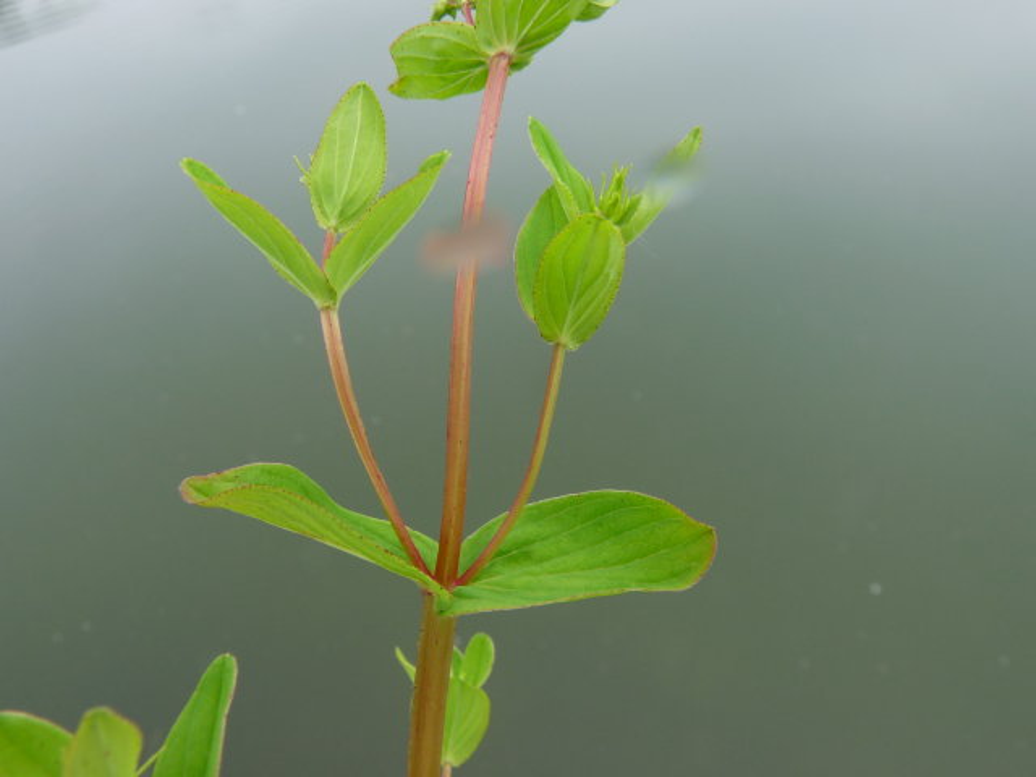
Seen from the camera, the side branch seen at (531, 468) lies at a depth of 3.0 in.
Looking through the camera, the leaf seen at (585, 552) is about 3.2 in away.
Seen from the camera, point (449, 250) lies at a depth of 2.9 in.
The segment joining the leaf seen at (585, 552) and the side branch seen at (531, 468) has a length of 0.4 in.
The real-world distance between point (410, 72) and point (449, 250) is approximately 1.1 in.
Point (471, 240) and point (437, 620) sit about 1.2 in from each other.
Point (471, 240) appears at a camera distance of 2.9 in.
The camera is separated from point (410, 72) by 3.6 in.
